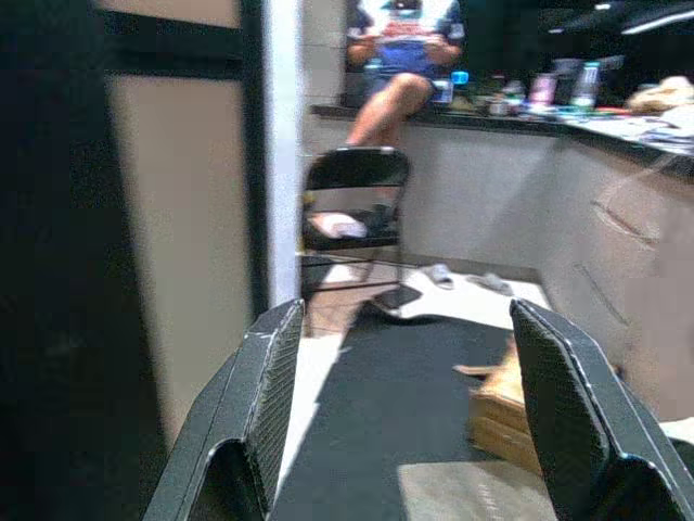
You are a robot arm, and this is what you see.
Q: I need to know which of the spot at (264,469) and the spot at (252,276) is farther from the camera.
A: spot at (252,276)
Q: Guess how far the spot at (411,474) is from the lens. Measure in cm. A rough figure will do. Leave out the unit.
A: 109
Q: How far does the camera sit from the spot at (239,444)? Measure in cm. A rough figure will do. Leave out the unit.
A: 7
Q: Range to the spot at (230,254)? Measure in cm. A rough figure will do. Leave out the unit.
A: 96
Q: I want to know how far the spot at (269,230) is from the camera. Measure in cm. A rough figure will do. Leave out the unit.
A: 102
